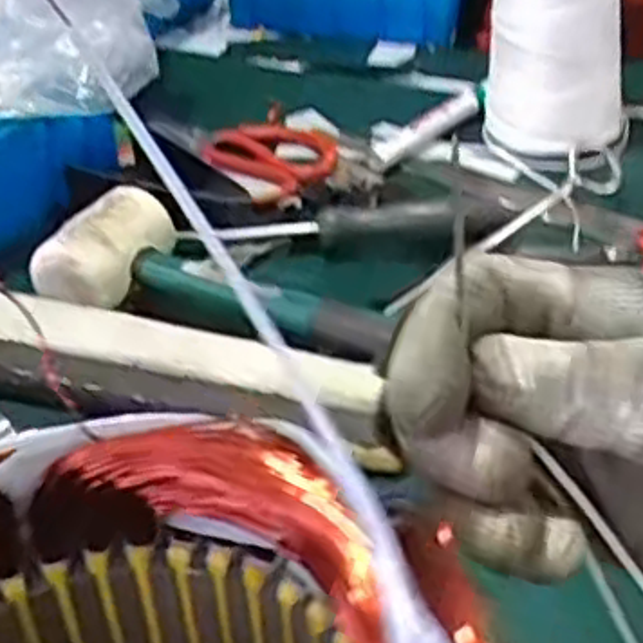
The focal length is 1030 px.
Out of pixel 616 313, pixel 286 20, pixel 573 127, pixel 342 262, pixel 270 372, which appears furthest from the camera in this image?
pixel 286 20

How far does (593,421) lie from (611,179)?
0.39 metres

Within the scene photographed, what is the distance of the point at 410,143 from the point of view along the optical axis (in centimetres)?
64.3

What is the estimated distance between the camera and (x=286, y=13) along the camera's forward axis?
30.69 inches

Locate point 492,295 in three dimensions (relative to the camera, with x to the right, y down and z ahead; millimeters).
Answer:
(38, -6, 225)

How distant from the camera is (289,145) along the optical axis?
0.66m

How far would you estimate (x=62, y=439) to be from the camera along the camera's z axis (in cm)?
22.1

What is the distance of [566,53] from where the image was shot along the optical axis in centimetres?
58.6

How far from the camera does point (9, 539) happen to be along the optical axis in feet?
0.76

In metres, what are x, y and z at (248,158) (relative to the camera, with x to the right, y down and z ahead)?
(-0.046, -0.102, 0.643)

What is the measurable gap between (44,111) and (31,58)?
2.8 cm

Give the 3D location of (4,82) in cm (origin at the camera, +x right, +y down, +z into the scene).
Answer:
(-16.4, -12.4, 53.7)

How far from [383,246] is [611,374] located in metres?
0.34

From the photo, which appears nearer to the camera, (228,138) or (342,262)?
(342,262)

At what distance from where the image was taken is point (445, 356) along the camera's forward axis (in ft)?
0.70

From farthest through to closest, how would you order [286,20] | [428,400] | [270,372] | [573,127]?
[286,20] > [573,127] > [270,372] > [428,400]

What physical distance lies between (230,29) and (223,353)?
1.312ft

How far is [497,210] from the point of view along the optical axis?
1.899 feet

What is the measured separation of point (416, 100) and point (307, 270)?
7.38 inches

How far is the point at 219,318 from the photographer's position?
20.43 inches

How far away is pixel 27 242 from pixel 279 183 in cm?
15.0

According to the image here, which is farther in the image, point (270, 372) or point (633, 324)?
point (270, 372)
